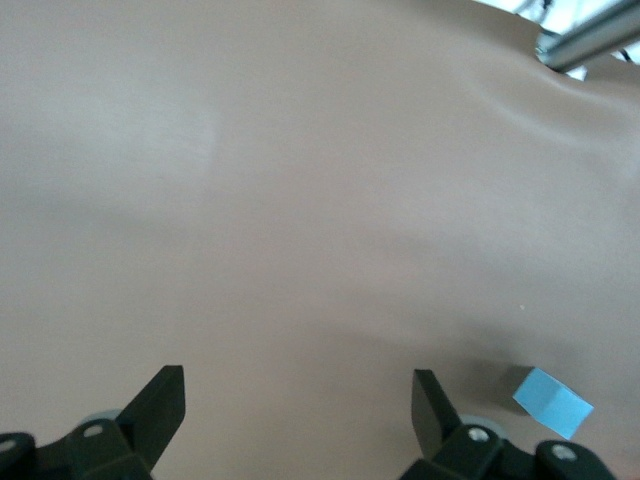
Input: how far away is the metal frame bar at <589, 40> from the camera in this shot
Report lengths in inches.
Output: roughly 18 inches
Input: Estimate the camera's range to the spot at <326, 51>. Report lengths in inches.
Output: roughly 20 inches
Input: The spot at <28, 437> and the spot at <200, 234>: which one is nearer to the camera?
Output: the spot at <28, 437>
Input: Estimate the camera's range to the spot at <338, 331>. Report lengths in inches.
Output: roughly 22 inches
